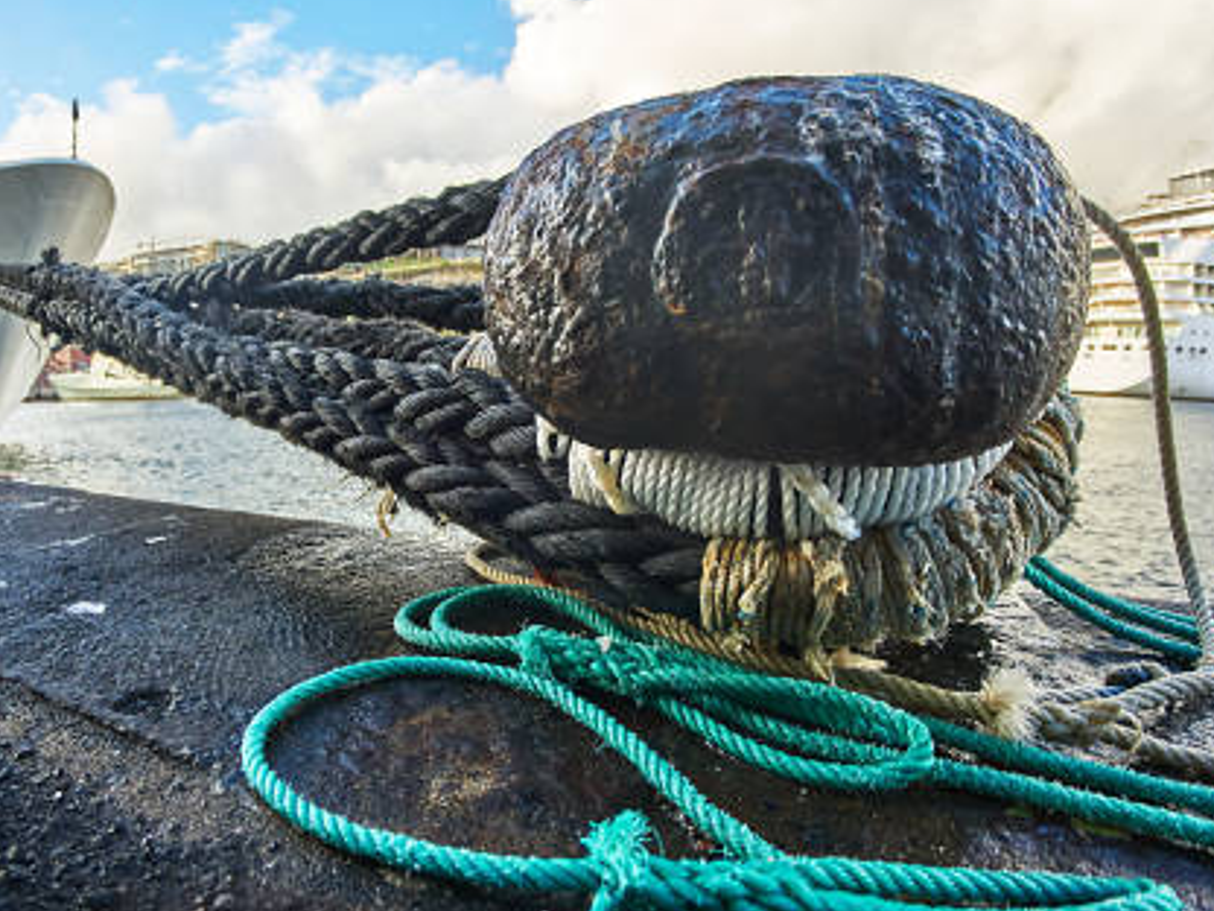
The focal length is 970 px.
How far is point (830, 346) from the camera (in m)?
0.65
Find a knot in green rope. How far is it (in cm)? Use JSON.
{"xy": [614, 868], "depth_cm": 58.2}
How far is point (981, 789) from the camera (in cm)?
71.6
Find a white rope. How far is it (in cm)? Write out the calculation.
Location: (763, 491)
Edge pixels: (541, 456), (967, 491)
Span in pixels = √((967 - 541)² + (491 - 456)²) = 427 px
True span ≈ 35.1 cm
Distance = focal length · true span / span in pixels = 970 · 35.1 / 427 = 79.7 cm
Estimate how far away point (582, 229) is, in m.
0.70
